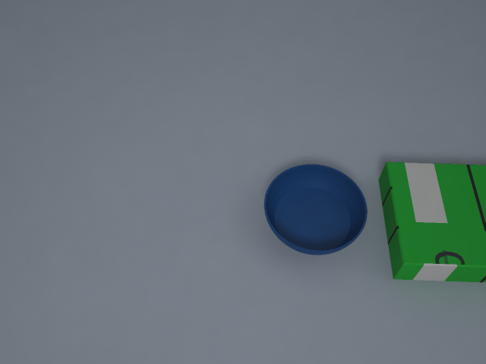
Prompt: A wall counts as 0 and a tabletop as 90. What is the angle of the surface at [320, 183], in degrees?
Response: 30

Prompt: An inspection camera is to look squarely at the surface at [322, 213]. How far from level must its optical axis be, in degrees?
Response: 90

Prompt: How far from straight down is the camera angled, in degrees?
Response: 34

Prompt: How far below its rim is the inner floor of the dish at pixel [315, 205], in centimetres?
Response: 1.4

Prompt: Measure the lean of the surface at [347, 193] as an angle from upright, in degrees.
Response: 25

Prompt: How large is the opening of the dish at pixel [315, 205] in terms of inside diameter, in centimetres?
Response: 5.4

